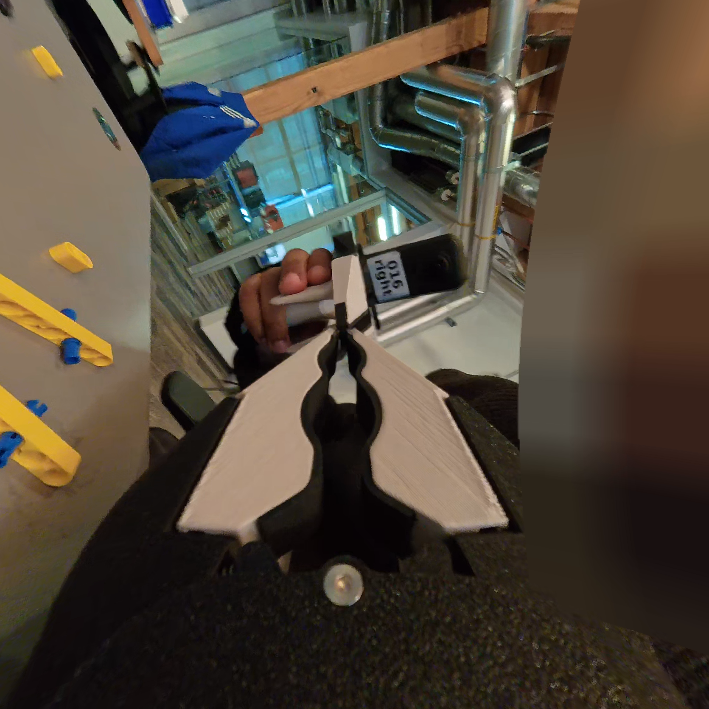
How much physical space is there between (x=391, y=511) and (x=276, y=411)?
0.039 meters

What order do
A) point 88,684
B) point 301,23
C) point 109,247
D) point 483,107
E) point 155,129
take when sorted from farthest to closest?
point 301,23, point 483,107, point 155,129, point 109,247, point 88,684

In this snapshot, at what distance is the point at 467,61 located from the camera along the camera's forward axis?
2870 mm

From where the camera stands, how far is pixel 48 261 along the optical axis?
0.145 meters

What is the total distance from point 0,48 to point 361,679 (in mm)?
322

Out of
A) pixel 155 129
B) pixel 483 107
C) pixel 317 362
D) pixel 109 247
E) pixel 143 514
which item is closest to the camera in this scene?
pixel 143 514

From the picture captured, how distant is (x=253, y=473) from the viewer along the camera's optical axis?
0.236ft

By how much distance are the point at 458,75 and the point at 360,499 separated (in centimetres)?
303.3

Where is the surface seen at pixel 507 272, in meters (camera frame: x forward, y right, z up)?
(3.389, 1.477, 0.771)

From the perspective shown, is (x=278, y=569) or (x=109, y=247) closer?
(x=278, y=569)

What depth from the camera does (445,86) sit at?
99.40 inches

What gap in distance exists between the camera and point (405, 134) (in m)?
3.473

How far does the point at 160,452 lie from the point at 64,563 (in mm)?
91

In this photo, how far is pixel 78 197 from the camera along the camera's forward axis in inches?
7.93

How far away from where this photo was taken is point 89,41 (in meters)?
1.461

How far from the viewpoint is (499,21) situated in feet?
7.138

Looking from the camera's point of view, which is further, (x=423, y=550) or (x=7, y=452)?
(x=7, y=452)

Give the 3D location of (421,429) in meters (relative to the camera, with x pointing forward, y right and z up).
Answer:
(0.085, 0.017, -0.019)

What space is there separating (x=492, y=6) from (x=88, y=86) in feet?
9.237

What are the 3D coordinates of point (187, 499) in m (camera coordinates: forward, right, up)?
(0.066, -0.033, -0.029)

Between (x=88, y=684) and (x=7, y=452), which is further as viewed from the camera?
(x=7, y=452)

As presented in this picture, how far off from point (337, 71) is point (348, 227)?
245.2 cm

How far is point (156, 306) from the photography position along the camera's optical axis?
2.274 meters
